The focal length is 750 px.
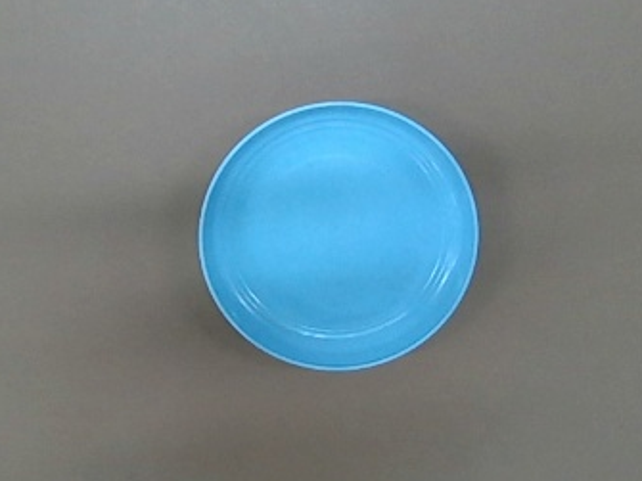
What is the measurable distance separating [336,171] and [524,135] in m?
0.136

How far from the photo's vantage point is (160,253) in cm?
54.8

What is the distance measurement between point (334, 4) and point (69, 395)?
1.174 ft

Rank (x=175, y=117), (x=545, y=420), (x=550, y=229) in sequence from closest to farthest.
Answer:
(x=175, y=117) < (x=550, y=229) < (x=545, y=420)

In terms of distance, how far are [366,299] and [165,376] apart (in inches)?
6.60

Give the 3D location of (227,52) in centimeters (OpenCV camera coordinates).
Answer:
(-6.6, -13.1, 51.3)

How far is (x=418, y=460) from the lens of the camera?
0.605m

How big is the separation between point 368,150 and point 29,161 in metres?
0.245

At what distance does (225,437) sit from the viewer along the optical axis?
59.1cm

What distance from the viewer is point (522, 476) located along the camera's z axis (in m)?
0.614

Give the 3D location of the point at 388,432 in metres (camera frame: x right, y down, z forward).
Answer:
(0.052, 0.152, 0.597)

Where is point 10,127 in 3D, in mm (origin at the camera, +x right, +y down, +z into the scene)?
(-224, -82, 517)

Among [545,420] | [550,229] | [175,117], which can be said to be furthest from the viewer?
[545,420]

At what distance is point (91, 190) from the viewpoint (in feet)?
1.748

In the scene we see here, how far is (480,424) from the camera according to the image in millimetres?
599

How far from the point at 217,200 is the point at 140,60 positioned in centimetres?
11.2

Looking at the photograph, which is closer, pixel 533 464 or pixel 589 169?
pixel 589 169

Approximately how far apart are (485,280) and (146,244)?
0.255 m

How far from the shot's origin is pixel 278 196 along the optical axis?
1.761 feet

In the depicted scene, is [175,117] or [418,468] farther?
[418,468]

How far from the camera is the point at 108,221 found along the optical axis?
0.540 m

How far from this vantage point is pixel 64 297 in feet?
1.814

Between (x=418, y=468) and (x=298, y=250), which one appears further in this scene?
(x=418, y=468)
